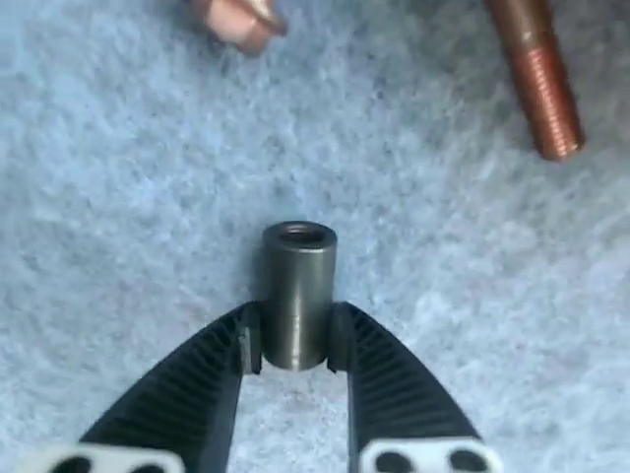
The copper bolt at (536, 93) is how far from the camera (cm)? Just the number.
9.1
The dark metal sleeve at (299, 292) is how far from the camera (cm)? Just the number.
10.2
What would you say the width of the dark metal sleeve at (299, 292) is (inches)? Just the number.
0.6
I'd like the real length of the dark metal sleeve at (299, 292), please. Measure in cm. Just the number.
3.7
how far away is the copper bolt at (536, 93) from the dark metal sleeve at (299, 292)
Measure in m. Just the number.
0.066
